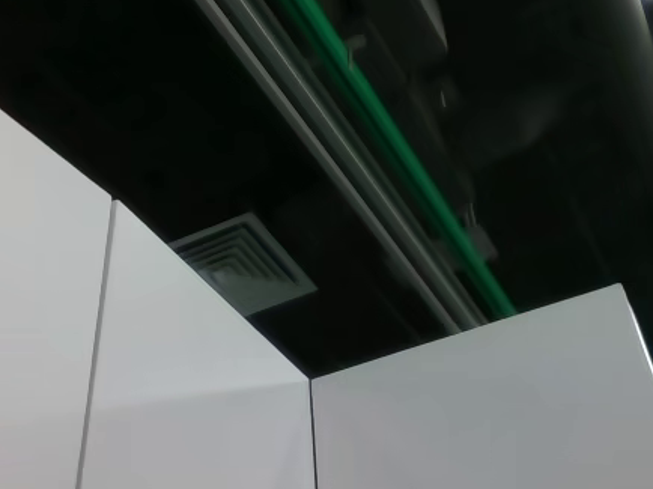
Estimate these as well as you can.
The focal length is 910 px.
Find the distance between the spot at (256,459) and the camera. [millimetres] ~971 mm
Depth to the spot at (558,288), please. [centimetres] ~396.7 cm
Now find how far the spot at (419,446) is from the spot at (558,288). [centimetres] ~305.3 cm
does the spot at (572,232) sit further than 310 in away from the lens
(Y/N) N
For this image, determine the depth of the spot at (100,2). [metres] ~2.368 m
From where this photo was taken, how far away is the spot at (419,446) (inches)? ~41.2 in
